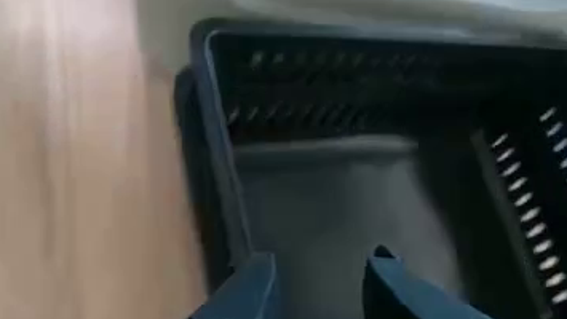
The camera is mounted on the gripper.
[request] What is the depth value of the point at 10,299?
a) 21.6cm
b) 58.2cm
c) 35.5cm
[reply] a) 21.6cm
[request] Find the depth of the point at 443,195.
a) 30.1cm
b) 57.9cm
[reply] a) 30.1cm
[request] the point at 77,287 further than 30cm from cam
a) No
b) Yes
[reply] a) No
